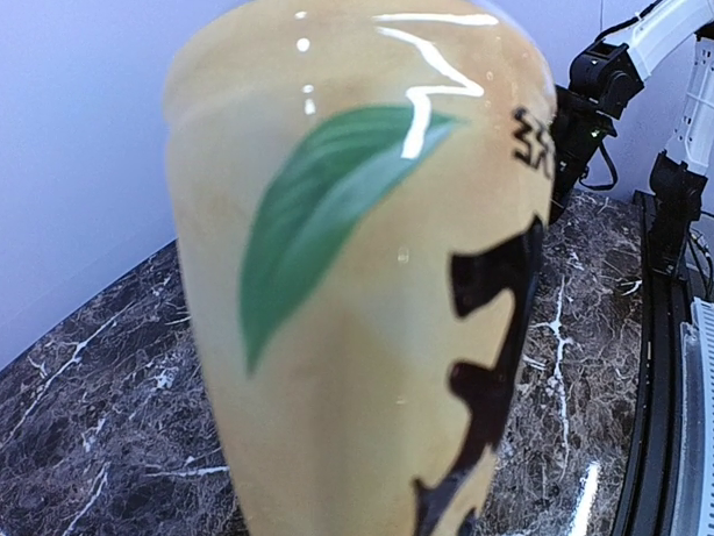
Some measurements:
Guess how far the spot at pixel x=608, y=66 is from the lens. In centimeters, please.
roughly 33.6 cm
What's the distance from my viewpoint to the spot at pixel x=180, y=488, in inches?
roughly 11.6 in
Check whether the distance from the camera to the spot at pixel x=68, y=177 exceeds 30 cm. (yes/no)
yes
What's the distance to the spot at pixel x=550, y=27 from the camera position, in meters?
roughly 0.624 m
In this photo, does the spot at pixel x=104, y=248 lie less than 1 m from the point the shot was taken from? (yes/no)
yes
